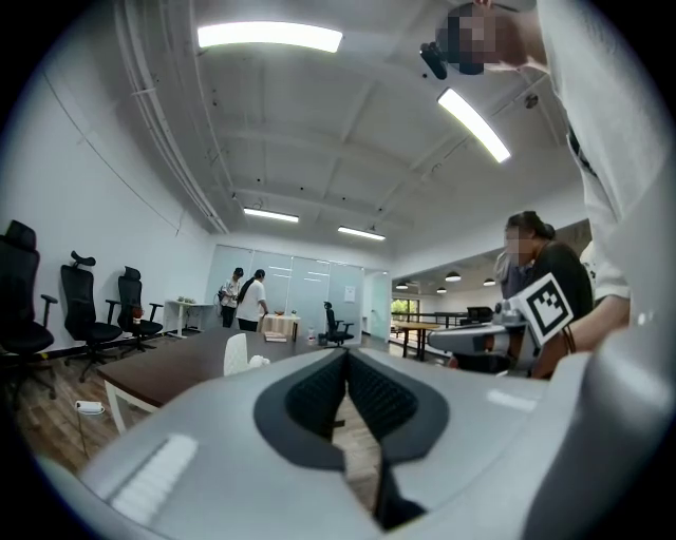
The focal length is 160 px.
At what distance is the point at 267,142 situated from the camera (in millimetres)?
2349

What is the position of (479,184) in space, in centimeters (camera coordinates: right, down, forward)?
(290.2, -179.6, 250.0)

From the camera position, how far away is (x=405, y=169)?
8.825 feet

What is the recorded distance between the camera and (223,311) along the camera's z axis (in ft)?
10.294

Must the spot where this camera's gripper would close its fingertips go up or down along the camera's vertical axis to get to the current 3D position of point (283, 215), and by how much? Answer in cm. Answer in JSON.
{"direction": "up", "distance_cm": 118.7}

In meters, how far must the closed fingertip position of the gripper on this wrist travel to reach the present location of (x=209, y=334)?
1.321

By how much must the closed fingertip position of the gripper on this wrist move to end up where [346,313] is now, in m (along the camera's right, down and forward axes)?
(0.149, 1.219, 4.276)

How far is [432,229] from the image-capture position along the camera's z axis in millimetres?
3872

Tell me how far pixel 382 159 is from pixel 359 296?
3.547 m

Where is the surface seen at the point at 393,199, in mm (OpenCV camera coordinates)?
(1298, -1727, 3692)

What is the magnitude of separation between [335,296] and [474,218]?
388.1 centimetres

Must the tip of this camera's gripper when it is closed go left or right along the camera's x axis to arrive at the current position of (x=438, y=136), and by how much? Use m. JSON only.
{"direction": "right", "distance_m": 1.656}

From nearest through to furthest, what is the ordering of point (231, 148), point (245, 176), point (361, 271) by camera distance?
1. point (231, 148)
2. point (245, 176)
3. point (361, 271)

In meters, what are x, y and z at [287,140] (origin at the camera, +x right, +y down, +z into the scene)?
(-0.885, -2.123, 2.142)

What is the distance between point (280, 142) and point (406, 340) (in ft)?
14.769

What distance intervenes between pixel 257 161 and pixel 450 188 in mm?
4293

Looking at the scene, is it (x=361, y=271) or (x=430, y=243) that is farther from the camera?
(x=361, y=271)

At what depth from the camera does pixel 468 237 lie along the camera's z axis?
9.279 feet

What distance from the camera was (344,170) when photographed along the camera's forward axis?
3.027 m

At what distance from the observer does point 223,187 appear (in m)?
2.859

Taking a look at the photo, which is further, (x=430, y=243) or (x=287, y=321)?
(x=430, y=243)

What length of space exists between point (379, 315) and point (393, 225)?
2928 mm

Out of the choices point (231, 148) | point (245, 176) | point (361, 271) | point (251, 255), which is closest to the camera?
point (231, 148)

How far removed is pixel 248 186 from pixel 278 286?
8.497 ft

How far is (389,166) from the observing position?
8.524 ft

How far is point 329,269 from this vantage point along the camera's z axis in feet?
14.948

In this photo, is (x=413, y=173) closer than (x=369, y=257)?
Yes
